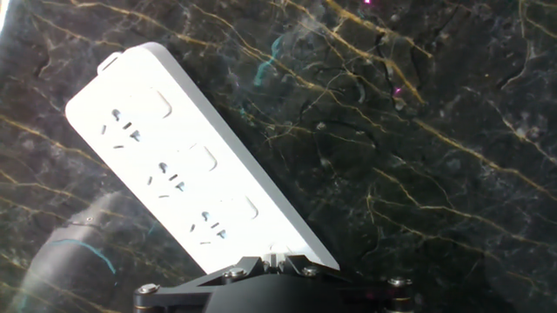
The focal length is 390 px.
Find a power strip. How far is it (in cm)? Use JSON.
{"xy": [142, 114], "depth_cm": 23.6}
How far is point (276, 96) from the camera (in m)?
0.26
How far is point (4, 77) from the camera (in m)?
0.27
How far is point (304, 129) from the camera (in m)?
0.26
